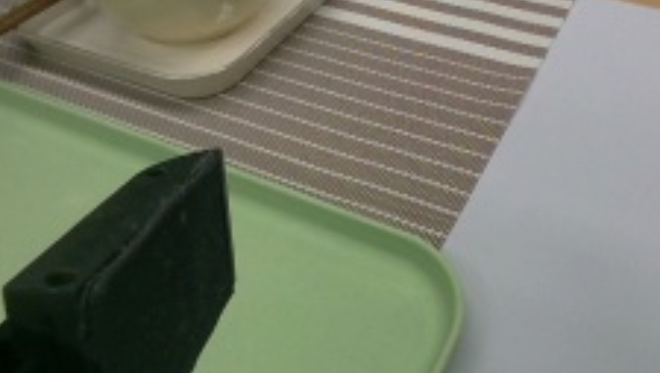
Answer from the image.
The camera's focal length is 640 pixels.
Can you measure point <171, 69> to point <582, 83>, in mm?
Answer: About 218 mm apart.
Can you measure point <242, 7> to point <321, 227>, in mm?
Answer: About 150 mm apart.
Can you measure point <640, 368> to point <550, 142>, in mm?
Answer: About 116 mm apart.
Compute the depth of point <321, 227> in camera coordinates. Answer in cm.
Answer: Close to 26.3 cm.
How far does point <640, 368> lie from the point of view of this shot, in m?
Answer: Approximately 0.210 m.
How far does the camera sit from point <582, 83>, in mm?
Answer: I'd say 319 mm.
